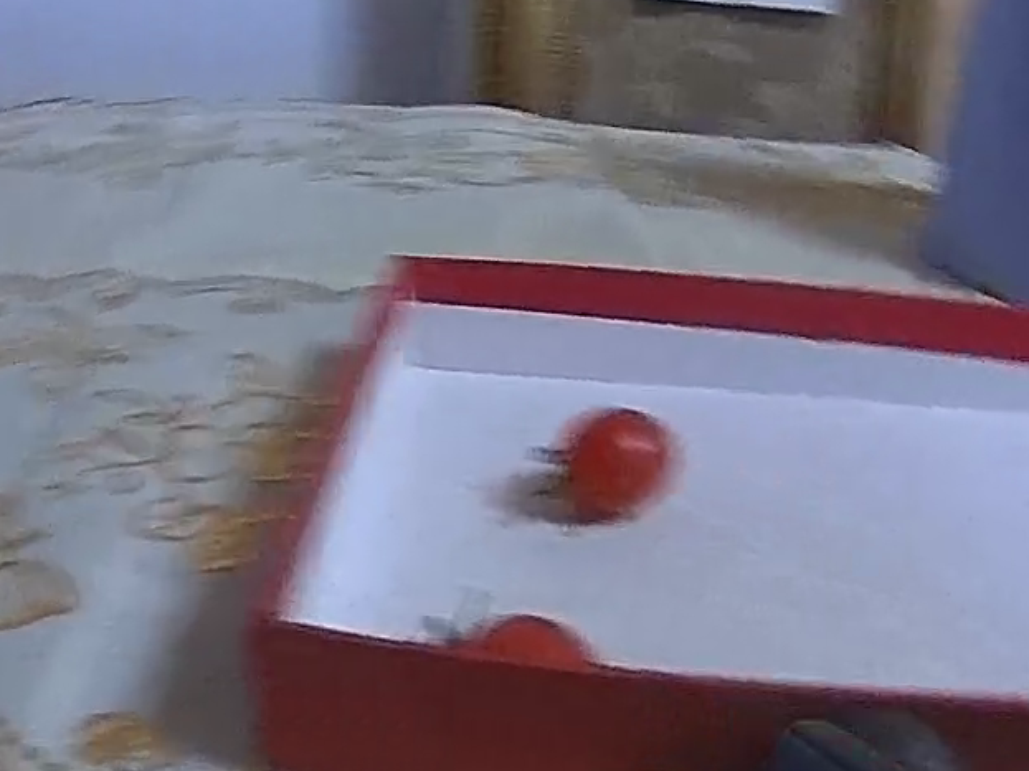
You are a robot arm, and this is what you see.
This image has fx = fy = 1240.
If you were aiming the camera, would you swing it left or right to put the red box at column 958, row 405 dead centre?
right
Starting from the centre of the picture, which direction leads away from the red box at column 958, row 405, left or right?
left
